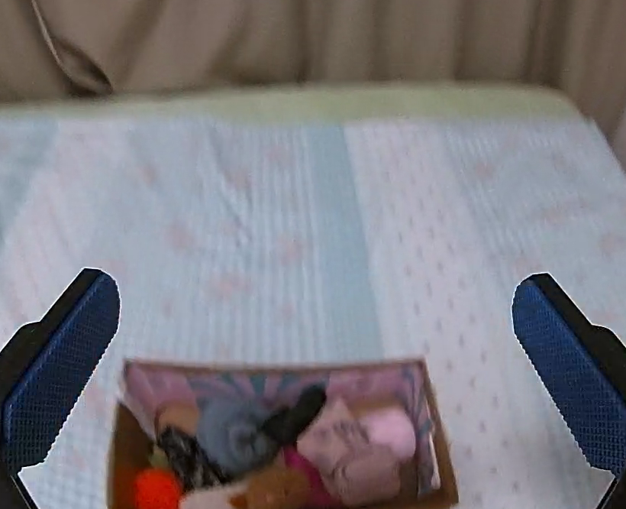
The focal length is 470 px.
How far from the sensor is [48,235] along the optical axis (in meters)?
0.659

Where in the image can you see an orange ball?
(156,492)

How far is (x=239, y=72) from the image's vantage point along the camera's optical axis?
0.885 metres

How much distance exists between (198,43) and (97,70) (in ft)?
0.689

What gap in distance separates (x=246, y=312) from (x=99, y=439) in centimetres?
26.6

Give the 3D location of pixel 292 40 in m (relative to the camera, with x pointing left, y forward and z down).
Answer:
(0.043, 0.866, -0.423)

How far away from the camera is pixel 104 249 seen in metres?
0.663

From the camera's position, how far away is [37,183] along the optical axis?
706 millimetres

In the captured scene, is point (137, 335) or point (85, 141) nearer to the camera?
point (137, 335)

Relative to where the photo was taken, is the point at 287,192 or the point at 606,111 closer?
the point at 287,192

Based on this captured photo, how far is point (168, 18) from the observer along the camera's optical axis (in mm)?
753

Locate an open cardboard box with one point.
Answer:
[437,461]

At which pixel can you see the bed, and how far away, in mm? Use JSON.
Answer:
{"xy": [288, 209], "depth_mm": 738}

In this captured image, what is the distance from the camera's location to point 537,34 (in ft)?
3.018

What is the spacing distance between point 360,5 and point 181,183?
48.6 centimetres

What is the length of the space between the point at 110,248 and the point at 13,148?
314 millimetres

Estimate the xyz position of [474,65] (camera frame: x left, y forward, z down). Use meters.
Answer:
(-0.375, 0.970, -0.420)

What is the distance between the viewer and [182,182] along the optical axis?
0.741 metres

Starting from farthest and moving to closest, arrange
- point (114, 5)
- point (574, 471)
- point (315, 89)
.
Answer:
point (315, 89), point (114, 5), point (574, 471)

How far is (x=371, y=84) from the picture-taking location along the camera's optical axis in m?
0.960
